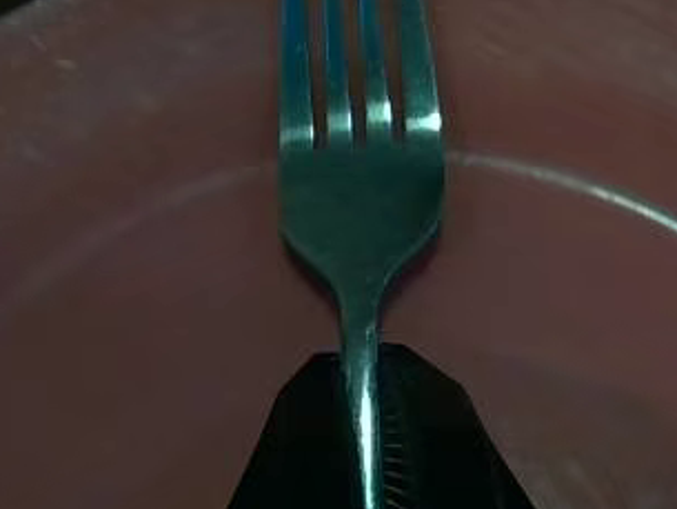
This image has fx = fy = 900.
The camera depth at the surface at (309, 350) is 11.9 cm.
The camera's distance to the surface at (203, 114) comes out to 12.8 cm.
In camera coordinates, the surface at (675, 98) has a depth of 12.4 cm.
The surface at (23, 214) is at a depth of 12.1 cm.
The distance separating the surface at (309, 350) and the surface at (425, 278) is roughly 1.8 cm.
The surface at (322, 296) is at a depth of 12.2 cm.
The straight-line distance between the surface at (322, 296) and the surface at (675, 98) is 5.4 cm.
